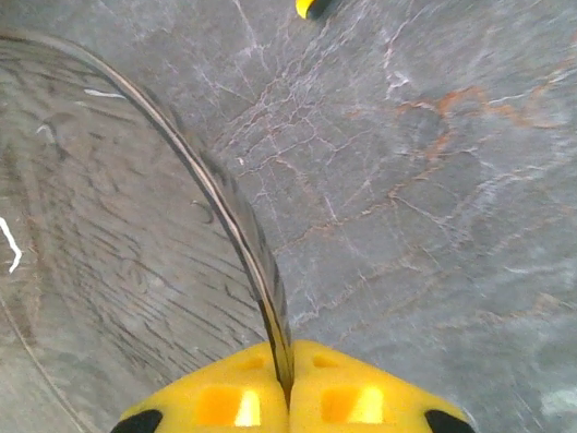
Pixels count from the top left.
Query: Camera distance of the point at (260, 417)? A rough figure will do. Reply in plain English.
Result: From where the picture was taken, the point at (260, 417) is about 7 centimetres away.
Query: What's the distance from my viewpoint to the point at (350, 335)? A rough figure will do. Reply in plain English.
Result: The point at (350, 335) appears at a camera distance of 19 centimetres.
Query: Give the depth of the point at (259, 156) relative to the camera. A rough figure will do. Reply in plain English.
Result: From the look of it, the point at (259, 156) is 18 centimetres from the camera.
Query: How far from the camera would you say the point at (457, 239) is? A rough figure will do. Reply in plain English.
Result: Relative to the camera, the point at (457, 239) sits at a depth of 16 centimetres.
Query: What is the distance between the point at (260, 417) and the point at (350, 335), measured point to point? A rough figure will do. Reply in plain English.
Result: In the real scene, the point at (260, 417) and the point at (350, 335) are separated by 13 centimetres, point to point.
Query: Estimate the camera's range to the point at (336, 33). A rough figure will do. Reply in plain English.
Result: Seen from the camera, the point at (336, 33) lies at a depth of 16 centimetres.
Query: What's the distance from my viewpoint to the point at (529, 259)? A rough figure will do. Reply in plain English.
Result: Relative to the camera, the point at (529, 259) sits at a depth of 16 centimetres.
